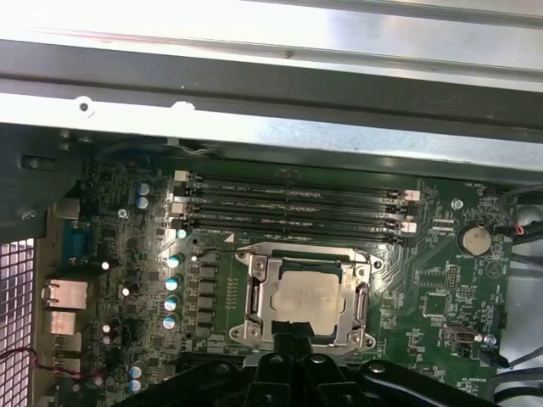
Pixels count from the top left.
Depth reading at the cpu near (309, 296), in mm? Number only. Answer: 227
Depth reading at the motherboard near (441, 287), in mm? Number only. Answer: 238
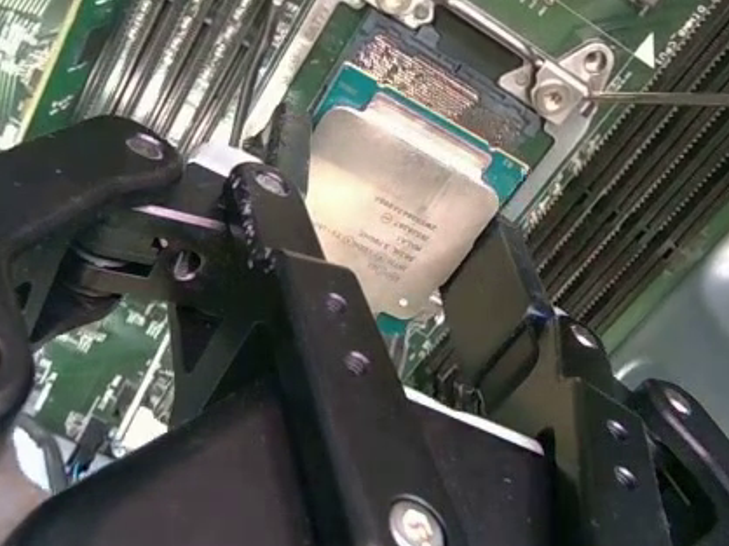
Depth reading at the surface at (213, 197), in mm? Number only. Answer: 110
Depth reading at the cpu near (393, 192), in mm? Number only. Answer: 142
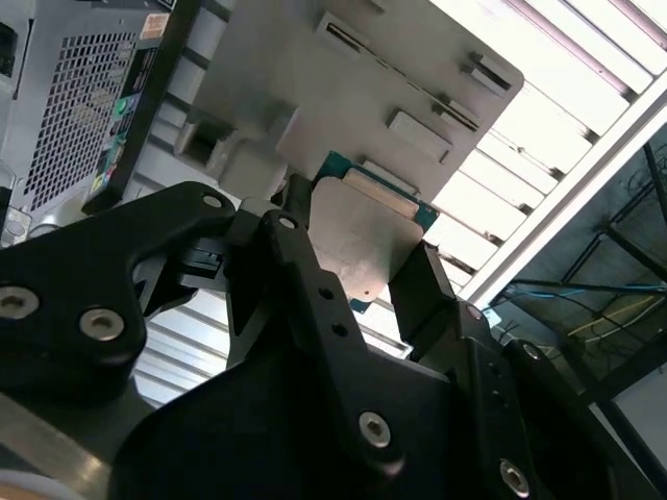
Depth reading at the surface at (454, 71), in mm? Number only. Answer: 317
Depth reading at the surface at (331, 148), in mm? Number only. Answer: 348
